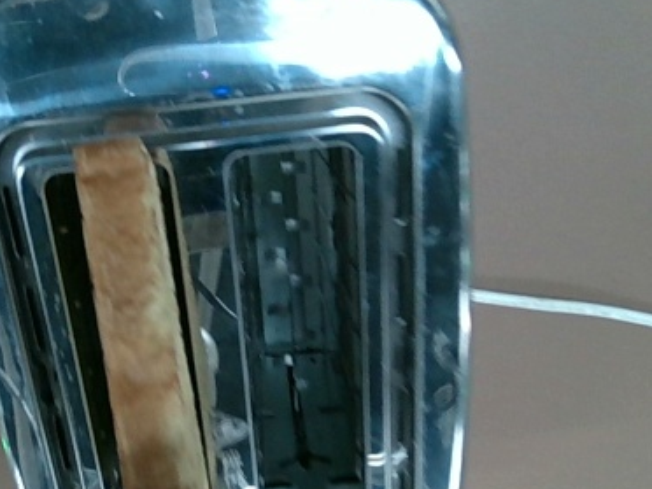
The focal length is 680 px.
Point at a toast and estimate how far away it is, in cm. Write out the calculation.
Location: (142, 393)
Edges: (108, 376), (186, 364)
Size in the image = √((186 - 108)² + (376 - 364)²) = 79 px
Actual size ≈ 2.0 cm
Depth = focal length × actual size / size in the image = 680 × 2.0 / 79 = 17.2 cm
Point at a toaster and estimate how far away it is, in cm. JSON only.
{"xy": [204, 11], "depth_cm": 17.3}
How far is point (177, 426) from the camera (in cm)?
17.1
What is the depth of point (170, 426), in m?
0.170
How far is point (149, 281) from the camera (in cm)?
16.7
